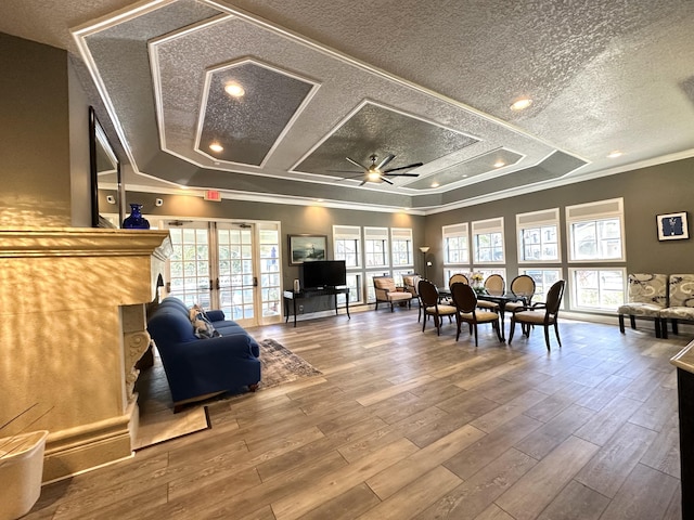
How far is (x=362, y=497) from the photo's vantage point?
1.59 metres

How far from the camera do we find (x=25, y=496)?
1.52 metres

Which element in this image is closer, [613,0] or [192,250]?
[613,0]

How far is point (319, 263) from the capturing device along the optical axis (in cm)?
678

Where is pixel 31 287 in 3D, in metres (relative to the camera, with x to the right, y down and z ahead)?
(-2.00, 0.18, 1.79)

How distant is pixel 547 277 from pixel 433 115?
197 inches

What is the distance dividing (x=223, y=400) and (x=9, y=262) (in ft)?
6.48

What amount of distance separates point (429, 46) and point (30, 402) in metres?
3.72

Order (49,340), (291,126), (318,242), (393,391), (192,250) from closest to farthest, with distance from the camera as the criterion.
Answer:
(49,340) → (393,391) → (291,126) → (192,250) → (318,242)

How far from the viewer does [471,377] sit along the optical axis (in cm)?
315

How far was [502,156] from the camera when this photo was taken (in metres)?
4.97

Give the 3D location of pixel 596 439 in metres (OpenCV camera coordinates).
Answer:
(1.81, 1.30, 2.04)

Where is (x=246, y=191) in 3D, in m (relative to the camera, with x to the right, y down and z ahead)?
(-2.14, -1.47, 6.02)

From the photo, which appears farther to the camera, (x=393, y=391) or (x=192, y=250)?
(x=192, y=250)

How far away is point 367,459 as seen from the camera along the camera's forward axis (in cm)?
190

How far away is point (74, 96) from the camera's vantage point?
2139 millimetres

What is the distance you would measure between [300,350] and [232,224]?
10.9ft

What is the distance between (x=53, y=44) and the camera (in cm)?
195

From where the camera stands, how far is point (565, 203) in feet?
19.4

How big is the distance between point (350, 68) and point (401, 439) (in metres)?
3.04

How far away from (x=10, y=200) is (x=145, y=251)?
81cm

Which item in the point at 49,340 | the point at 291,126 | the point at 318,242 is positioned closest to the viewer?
the point at 49,340

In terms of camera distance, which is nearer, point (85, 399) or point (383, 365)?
point (85, 399)
